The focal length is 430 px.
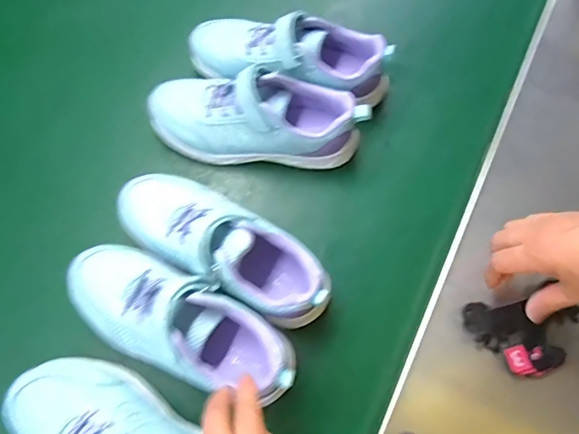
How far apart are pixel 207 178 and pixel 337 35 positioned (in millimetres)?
226

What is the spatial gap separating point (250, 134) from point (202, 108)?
0.064 meters

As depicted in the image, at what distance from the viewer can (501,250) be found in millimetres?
371

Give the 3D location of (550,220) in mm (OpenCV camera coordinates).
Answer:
(220, 3, 364)

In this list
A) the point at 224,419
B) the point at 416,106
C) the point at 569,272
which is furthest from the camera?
the point at 416,106

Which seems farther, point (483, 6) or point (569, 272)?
point (483, 6)

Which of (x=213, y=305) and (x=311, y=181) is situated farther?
(x=311, y=181)

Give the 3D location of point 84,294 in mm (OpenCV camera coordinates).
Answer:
(-205, 78, 431)

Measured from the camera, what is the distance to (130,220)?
0.456m

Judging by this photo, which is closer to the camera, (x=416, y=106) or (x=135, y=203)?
(x=135, y=203)

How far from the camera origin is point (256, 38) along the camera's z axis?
496 mm

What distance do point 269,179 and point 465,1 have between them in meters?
0.395

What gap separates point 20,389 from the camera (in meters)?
0.386

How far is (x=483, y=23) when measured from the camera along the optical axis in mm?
601

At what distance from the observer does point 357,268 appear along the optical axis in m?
0.481

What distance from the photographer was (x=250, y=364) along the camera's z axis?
0.420 meters

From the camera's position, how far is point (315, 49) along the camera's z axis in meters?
0.484

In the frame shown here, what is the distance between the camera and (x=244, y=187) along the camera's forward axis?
50.5cm

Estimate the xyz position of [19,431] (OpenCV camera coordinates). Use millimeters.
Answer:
(-236, 188, 378)

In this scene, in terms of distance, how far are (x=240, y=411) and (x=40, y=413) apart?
0.212 metres

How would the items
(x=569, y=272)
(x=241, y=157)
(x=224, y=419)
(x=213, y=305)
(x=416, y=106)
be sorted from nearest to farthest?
(x=224, y=419) → (x=569, y=272) → (x=213, y=305) → (x=241, y=157) → (x=416, y=106)

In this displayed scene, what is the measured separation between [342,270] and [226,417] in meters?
0.222

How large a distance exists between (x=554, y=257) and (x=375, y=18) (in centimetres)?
44.8
